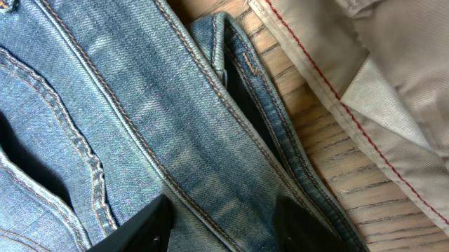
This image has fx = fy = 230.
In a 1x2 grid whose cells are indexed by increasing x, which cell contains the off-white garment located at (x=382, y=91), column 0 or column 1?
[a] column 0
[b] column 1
[b]

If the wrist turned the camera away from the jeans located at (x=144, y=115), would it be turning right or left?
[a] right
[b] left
[a]

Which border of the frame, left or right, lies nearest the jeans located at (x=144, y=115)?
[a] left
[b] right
[a]

